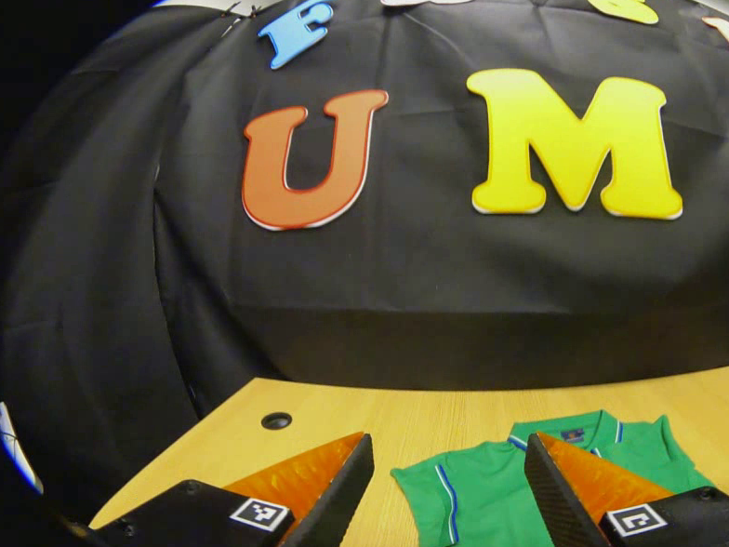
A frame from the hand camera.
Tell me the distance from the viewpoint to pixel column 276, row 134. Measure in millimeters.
461 mm

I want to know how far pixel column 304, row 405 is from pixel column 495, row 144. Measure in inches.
20.7 in

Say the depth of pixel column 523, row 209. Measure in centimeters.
35.6 cm

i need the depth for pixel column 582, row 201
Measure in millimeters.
322 mm

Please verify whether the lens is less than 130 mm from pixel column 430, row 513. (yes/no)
no

